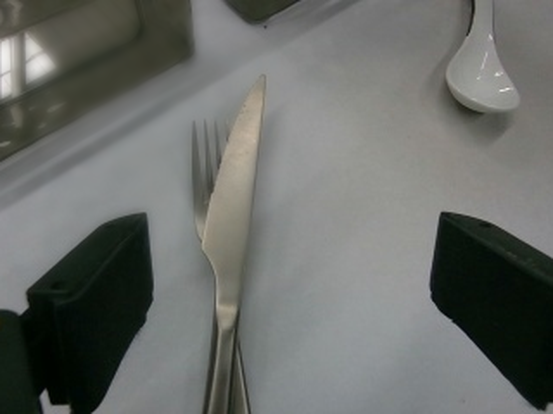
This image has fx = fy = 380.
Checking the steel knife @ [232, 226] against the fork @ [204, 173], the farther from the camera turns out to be the fork.
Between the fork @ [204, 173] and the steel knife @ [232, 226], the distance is 4 cm.
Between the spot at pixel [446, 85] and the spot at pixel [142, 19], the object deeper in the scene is the spot at pixel [446, 85].
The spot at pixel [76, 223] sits 18 cm from the camera.
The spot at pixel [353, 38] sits 25 cm from the camera.
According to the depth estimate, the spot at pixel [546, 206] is 21 cm from the camera.
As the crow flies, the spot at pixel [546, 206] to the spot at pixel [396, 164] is 9 cm.
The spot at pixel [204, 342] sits 17 cm from the camera.
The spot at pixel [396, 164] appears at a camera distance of 21 cm.
